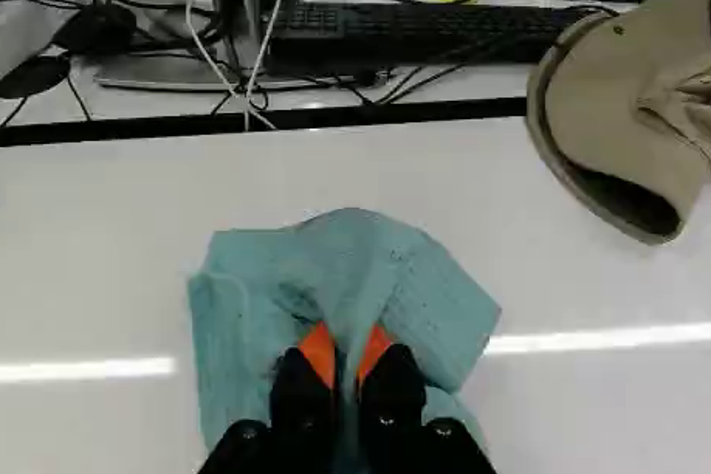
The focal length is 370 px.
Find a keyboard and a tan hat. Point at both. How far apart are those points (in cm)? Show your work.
Keyboard: at (333, 37), depth ≈ 40.0 cm
Tan hat: at (640, 118), depth ≈ 34.2 cm
Offset in the image plane ≈ 31.0 cm
Depth offset = 40.0 - 34.2 = 5.8 cm
Straight-line distance = √(offset in the image plane² + depth offset²) = √(31.0² + 5.8²) = 31.5 cm
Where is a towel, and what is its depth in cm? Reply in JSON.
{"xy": [268, 274], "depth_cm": 19.6}
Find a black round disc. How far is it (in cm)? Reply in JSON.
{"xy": [37, 73], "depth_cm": 41.7}
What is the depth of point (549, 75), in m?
0.399
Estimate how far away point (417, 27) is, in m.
0.419
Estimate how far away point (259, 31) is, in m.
0.383
